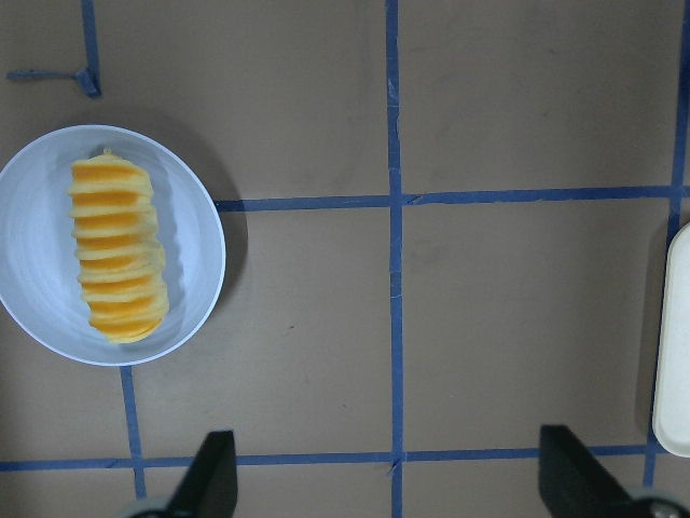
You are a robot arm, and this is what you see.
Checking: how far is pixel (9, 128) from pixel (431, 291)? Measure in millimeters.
386 mm or so.
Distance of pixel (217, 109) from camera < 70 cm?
Yep.
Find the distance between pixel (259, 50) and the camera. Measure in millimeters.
That's 404 mm.
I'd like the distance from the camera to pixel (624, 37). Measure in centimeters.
I'd estimate 40.1 cm.
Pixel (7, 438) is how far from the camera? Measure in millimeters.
I'd estimate 470 mm.
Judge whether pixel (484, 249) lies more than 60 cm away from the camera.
Nope.
